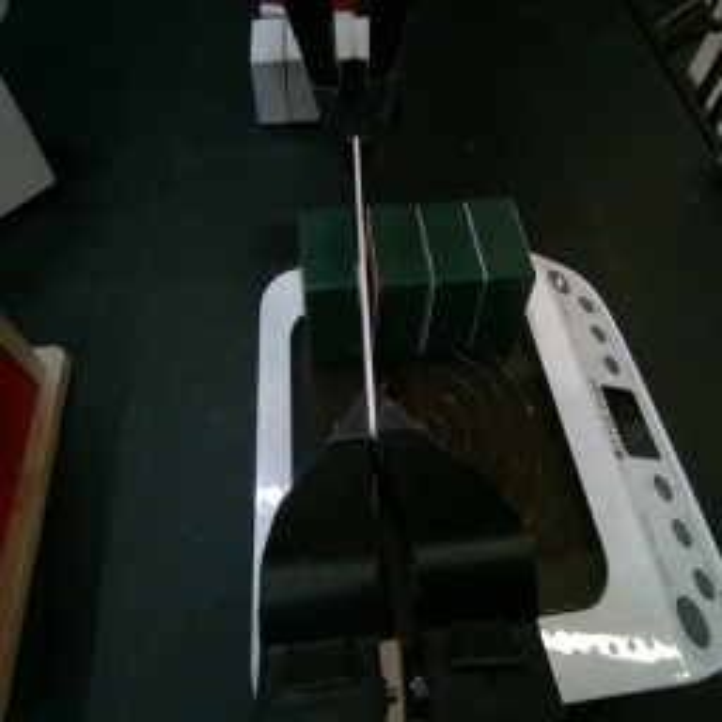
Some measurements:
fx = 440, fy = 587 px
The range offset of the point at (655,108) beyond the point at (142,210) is 7.3cm.
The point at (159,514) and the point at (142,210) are 15.1cm apart.
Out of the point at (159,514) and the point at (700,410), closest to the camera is the point at (159,514).
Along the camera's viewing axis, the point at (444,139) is 32.1cm out.
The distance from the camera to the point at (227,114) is 31.3cm.
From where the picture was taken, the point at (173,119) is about 30.8cm away.
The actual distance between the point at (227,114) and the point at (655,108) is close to 32.9cm.
